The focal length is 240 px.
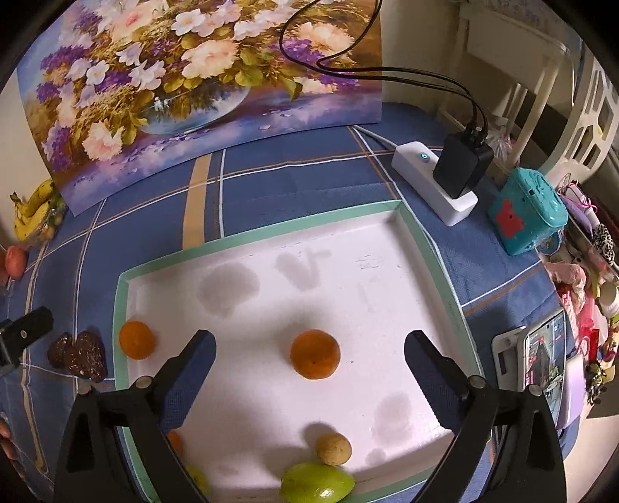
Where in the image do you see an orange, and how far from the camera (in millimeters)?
[315,354], 149 millimeters

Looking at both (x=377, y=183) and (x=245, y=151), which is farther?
(x=245, y=151)

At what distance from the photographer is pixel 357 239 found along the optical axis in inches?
8.62

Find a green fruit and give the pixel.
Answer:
[317,486]

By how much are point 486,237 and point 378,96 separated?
10.12 inches

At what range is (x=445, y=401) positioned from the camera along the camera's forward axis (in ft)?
0.210

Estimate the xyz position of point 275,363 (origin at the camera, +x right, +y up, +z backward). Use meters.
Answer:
(-0.026, -0.077, -0.174)

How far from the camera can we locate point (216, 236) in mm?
223

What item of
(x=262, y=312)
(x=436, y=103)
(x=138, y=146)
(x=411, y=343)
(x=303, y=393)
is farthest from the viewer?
(x=436, y=103)

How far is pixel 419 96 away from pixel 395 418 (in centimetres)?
54.3

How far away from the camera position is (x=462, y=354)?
15.2 cm

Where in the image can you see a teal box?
(526, 209)

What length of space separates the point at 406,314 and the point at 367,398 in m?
0.077

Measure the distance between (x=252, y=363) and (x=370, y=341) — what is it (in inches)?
3.75

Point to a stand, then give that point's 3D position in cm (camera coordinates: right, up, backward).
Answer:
(502,358), at (18.8, -9.0, -15.8)

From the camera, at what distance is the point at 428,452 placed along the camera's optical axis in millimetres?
130

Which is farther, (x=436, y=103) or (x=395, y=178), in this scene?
(x=436, y=103)

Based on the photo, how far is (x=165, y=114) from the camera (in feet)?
0.774

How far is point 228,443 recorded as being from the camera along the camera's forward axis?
143 mm

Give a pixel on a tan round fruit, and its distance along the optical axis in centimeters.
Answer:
(334, 449), 12.3 centimeters

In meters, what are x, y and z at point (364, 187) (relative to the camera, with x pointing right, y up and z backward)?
(0.064, 0.089, -0.257)

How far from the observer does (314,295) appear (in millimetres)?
197
